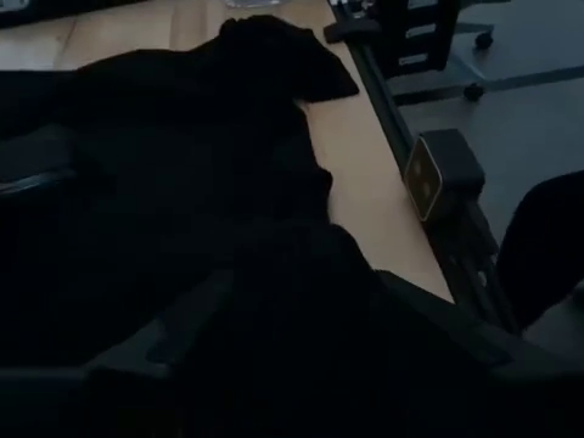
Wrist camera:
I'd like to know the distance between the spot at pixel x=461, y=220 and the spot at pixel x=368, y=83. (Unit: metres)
0.191 metres

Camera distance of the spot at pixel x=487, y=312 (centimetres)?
22.8 centimetres

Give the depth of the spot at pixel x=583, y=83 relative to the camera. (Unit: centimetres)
151.6 centimetres

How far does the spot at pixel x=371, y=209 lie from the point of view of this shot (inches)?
11.2 inches

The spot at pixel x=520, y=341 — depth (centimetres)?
7.0 centimetres

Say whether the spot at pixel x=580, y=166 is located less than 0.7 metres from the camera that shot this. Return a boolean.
false

